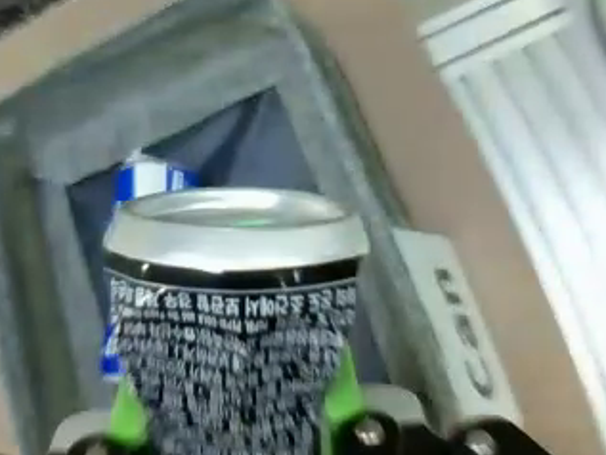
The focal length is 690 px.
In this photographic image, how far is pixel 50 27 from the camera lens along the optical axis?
50.0 cm

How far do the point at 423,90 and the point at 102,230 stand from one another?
8.71 inches

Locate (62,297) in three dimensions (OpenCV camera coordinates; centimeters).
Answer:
(-15.3, 4.6, 42.5)

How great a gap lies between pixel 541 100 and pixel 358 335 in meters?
0.271

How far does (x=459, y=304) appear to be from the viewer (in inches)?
13.67

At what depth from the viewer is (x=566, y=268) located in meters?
0.498

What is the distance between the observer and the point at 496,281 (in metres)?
0.379

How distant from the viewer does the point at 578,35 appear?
0.532m

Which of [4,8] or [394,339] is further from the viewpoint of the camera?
[4,8]

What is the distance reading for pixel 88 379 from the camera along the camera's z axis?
1.343 ft

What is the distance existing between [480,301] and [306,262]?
0.944 feet

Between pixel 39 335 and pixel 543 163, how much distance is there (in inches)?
15.17

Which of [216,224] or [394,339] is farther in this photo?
[394,339]

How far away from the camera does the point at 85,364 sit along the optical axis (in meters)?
0.412

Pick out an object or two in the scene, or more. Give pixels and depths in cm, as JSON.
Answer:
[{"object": "dark crushed can", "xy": [230, 345], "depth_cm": 11.2}]

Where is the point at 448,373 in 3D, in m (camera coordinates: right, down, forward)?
(0.064, 0.064, 0.296)

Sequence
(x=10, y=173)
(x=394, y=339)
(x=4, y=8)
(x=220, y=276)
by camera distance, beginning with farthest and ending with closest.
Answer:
1. (x=4, y=8)
2. (x=10, y=173)
3. (x=394, y=339)
4. (x=220, y=276)

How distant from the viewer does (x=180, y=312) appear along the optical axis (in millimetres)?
111
